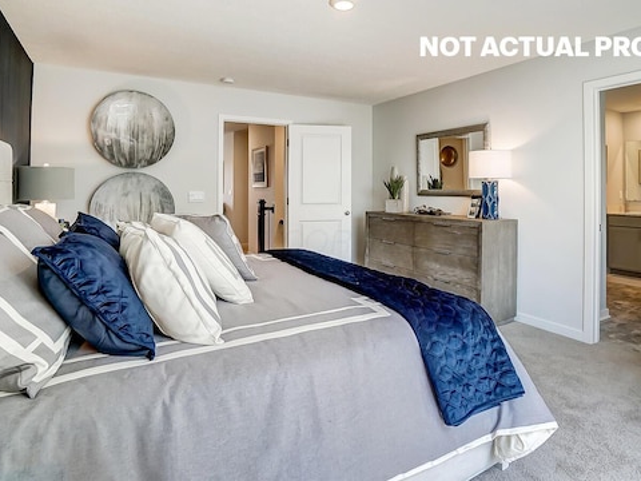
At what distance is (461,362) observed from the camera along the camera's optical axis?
59.6 inches

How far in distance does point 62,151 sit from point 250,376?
3.98 m

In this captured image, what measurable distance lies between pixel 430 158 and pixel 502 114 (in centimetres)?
105

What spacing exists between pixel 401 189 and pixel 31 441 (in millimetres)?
4677

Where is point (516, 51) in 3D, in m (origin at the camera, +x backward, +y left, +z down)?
(-3.49, -1.62, -1.56)

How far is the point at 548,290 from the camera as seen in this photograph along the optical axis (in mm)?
3649

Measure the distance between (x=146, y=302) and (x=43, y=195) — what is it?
2.47 metres

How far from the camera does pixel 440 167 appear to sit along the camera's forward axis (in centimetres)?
478

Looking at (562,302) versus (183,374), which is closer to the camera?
(183,374)

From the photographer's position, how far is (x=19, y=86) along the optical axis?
3592mm

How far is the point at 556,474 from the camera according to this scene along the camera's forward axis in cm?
170

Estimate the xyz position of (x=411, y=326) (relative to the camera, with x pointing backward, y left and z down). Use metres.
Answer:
(-1.54, -0.33, 0.31)

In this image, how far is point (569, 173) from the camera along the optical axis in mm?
3437

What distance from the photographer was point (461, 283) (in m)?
3.84

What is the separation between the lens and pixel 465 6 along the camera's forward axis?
2692 mm

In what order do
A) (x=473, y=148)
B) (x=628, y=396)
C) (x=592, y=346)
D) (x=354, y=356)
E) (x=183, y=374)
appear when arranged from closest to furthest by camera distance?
(x=183, y=374) < (x=354, y=356) < (x=628, y=396) < (x=592, y=346) < (x=473, y=148)

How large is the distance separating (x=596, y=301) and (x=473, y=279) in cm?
95

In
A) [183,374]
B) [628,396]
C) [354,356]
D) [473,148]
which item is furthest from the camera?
[473,148]

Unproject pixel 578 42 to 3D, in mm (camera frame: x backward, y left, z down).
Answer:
(-3276, -2019, -1547)

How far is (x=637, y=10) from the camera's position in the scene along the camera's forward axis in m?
2.68

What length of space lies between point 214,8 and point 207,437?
265 centimetres

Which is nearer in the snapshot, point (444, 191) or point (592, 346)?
point (592, 346)

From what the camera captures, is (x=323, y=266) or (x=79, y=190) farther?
(x=79, y=190)
